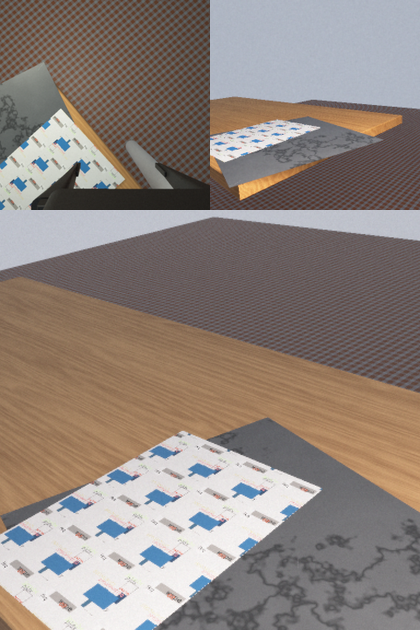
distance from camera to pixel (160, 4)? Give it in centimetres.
120.9 cm
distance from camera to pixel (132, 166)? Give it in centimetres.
117.4 cm
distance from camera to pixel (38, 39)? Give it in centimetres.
117.1 cm
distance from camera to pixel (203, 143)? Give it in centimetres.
119.6 cm
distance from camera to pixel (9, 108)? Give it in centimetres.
34.0 cm
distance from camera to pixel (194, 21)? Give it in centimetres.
121.4 cm
